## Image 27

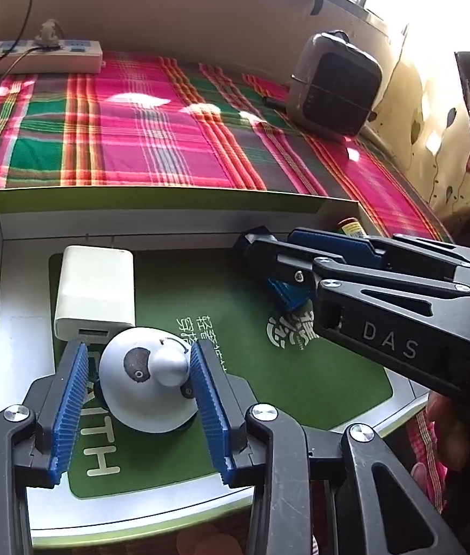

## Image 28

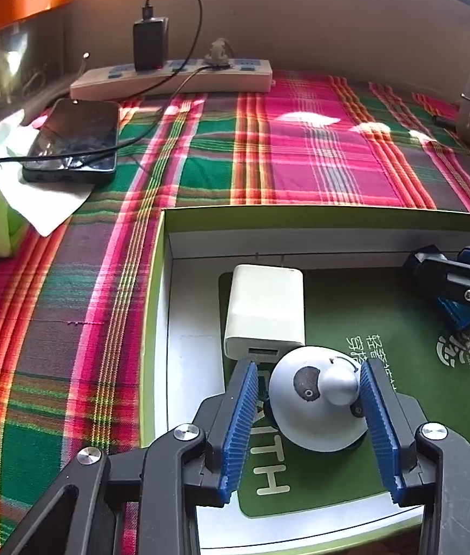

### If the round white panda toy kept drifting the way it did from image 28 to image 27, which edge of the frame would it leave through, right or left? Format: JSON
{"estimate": "left"}

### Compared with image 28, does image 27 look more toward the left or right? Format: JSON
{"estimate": "right"}

